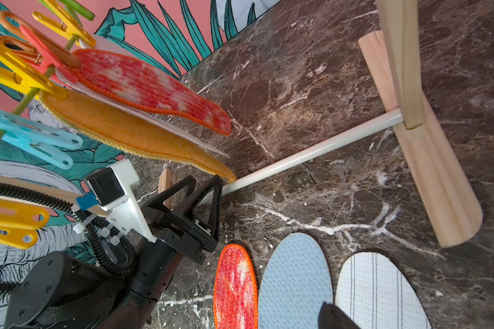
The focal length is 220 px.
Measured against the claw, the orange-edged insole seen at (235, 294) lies right.
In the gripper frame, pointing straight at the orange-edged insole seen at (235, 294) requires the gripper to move down.
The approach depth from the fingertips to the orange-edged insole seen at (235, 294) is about 0.143 metres.
